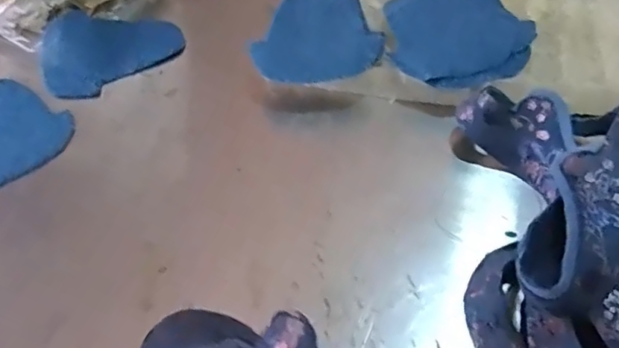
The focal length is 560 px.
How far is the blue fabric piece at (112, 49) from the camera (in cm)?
62.6
